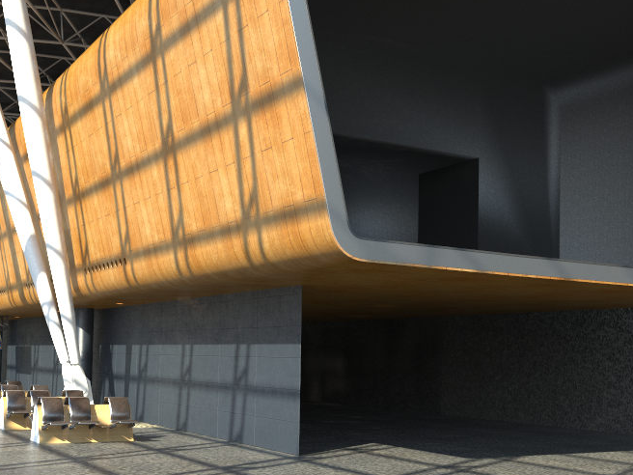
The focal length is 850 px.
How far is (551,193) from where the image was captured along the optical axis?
72.7ft

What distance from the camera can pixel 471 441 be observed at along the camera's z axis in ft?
60.5

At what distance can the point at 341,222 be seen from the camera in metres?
11.4

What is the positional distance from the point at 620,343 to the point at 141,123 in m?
13.6

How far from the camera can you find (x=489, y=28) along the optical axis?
1821 centimetres

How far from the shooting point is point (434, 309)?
21844 millimetres

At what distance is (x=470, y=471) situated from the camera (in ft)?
43.9

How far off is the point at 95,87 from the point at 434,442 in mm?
10198

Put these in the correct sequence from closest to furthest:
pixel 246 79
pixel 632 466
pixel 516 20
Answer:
pixel 246 79 < pixel 632 466 < pixel 516 20

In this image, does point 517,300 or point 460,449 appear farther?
point 517,300

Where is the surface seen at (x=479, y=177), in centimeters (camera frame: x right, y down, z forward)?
(385, -141, 2088)

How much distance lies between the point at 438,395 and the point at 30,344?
15.2 meters

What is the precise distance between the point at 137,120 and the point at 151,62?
4.40 feet

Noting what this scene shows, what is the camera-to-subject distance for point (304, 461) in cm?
1395

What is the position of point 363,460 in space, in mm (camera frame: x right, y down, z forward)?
(813, 3826, 14473)

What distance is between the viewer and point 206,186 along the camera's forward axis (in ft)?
45.9

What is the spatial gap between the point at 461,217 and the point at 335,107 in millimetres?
4585

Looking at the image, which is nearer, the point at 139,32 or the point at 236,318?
the point at 139,32

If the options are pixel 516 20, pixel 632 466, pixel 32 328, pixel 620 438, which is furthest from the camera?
pixel 32 328

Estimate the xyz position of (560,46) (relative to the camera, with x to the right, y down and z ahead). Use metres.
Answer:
(5.30, -4.13, 19.62)

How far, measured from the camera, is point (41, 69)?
4733 cm

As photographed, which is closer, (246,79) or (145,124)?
(246,79)

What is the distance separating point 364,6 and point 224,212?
5.48 metres
